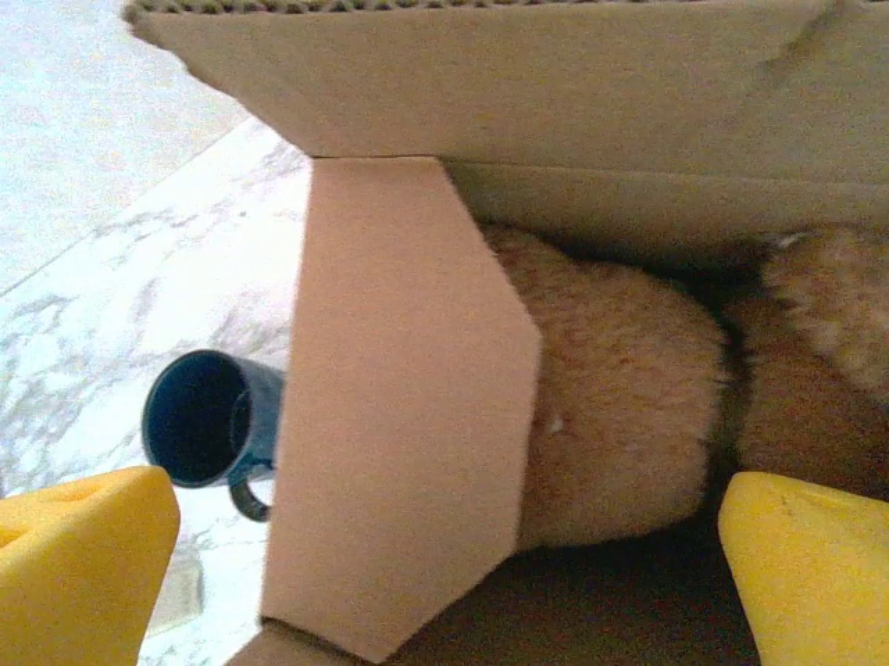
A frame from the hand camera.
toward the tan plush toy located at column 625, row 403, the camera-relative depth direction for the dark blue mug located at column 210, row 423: closer
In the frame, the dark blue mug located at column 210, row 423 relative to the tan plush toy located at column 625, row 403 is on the left.
